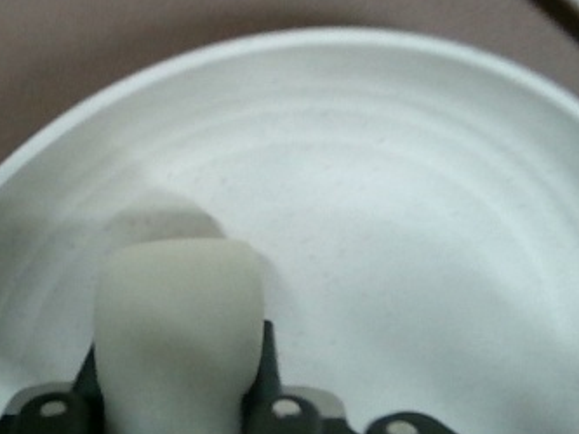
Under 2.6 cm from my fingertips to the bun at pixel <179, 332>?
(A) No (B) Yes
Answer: A
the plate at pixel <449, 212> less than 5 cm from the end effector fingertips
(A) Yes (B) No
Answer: B
